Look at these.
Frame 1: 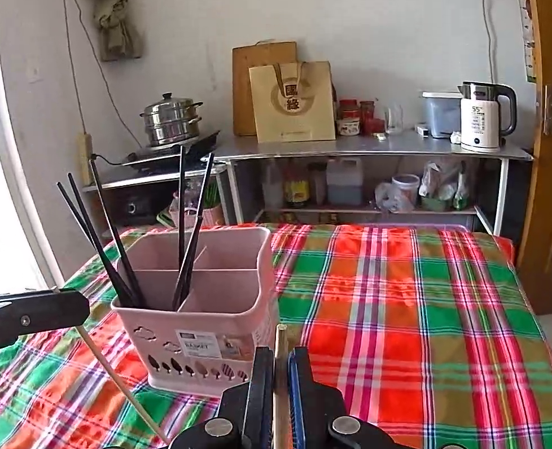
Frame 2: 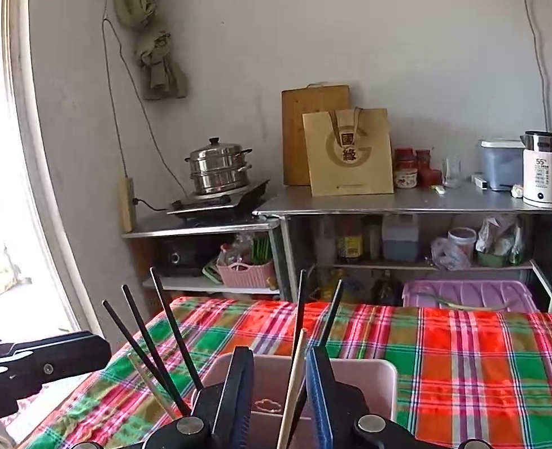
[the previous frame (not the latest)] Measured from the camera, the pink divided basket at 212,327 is 0.9 feet away.
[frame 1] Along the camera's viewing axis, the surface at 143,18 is 4.9 feet out.
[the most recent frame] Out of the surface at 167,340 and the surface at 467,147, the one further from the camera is the surface at 467,147.
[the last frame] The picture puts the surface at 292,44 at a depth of 4.7 feet.
